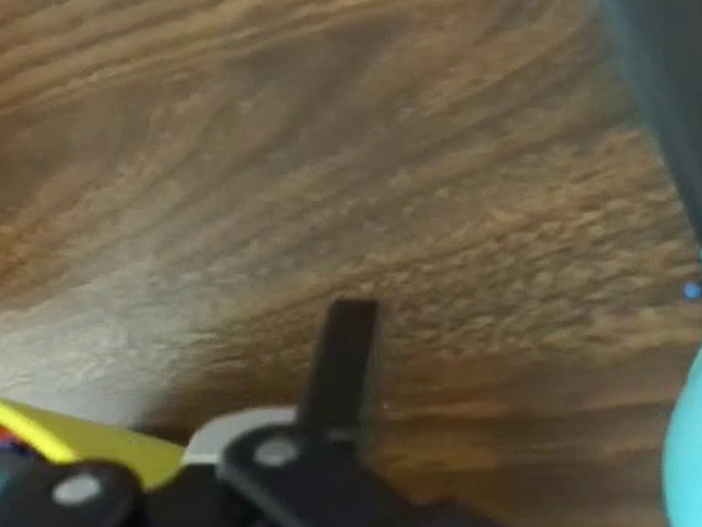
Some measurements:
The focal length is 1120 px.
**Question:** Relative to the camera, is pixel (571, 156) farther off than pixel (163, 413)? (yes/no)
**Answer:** no

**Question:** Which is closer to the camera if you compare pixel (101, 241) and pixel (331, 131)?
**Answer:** pixel (331, 131)

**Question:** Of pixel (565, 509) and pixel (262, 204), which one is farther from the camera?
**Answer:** pixel (262, 204)

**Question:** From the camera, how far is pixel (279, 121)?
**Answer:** 10.5 in

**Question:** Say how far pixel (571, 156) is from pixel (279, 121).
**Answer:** 3.0 in

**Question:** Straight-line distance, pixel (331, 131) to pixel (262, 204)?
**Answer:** 1.1 in

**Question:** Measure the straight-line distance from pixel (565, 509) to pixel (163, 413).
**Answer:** 4.6 in

